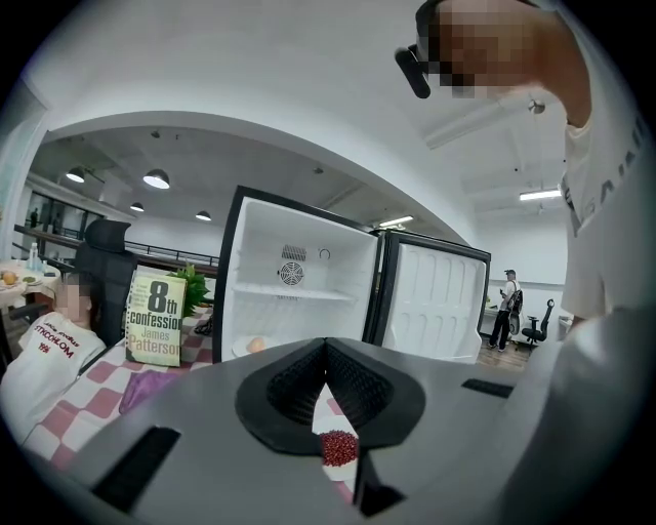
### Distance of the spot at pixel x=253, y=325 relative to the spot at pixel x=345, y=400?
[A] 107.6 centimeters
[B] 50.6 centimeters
[B] 50.6 centimeters

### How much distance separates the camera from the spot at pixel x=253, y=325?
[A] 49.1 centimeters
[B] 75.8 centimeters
[A] 49.1 centimeters

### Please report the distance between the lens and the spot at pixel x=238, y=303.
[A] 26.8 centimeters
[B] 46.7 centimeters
[B] 46.7 centimeters

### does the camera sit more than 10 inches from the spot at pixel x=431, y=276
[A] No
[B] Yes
[B] Yes

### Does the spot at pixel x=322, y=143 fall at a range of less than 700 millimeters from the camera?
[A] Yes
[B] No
[B] No

